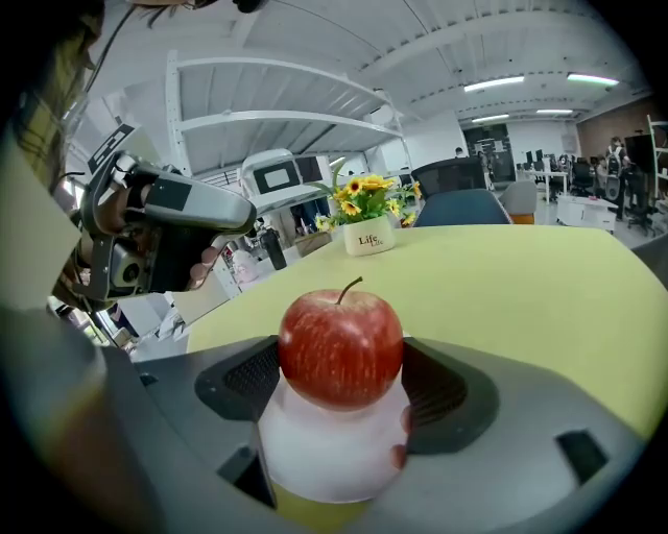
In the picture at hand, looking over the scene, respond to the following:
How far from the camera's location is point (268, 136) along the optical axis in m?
0.80

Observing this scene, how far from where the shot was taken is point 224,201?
9.2 centimetres

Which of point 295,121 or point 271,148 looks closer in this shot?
point 295,121

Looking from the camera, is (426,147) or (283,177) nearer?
(283,177)

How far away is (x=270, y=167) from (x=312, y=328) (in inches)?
35.87

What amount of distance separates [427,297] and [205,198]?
239mm

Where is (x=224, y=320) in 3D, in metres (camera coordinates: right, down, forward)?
(-0.234, 0.122, 0.274)

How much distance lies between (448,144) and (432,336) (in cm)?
590.9

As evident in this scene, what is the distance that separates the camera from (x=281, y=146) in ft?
3.36

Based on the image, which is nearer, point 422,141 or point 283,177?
point 283,177

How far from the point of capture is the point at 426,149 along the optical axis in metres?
3.94

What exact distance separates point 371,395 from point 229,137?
1086mm

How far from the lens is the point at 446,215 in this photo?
1.857 feet

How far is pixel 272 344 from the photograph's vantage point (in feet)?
0.25

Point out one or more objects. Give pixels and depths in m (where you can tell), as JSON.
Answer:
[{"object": "apple", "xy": [341, 345], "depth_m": 0.064}, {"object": "plate", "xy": [324, 447]}]

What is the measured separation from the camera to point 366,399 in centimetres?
6.4

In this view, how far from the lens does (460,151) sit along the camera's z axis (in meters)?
3.20

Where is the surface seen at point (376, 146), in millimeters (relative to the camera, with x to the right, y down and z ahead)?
(481, -1461, 1702)
